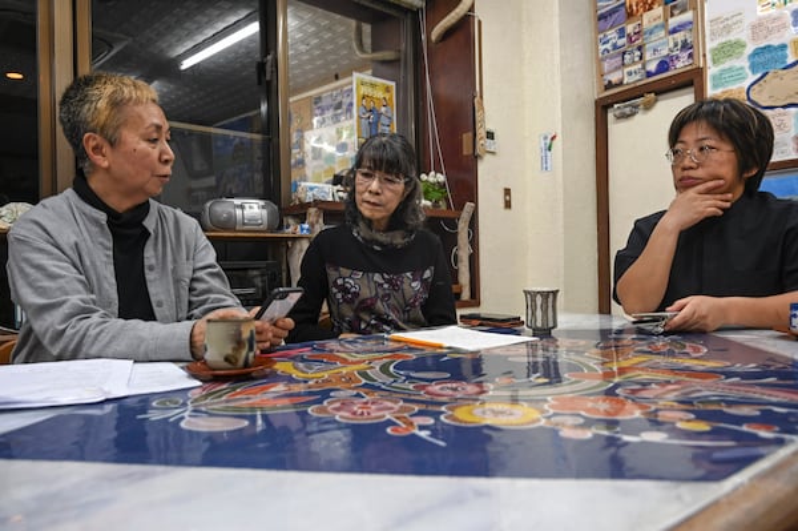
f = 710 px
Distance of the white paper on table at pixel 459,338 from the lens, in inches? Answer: 58.9
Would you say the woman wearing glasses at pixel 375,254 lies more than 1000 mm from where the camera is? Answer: Yep
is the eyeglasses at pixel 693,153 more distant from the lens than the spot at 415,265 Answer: Nope
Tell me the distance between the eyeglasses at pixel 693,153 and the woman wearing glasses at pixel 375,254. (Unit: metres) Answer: 0.870
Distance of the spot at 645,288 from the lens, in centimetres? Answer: 169.3
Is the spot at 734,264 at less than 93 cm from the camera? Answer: Nope
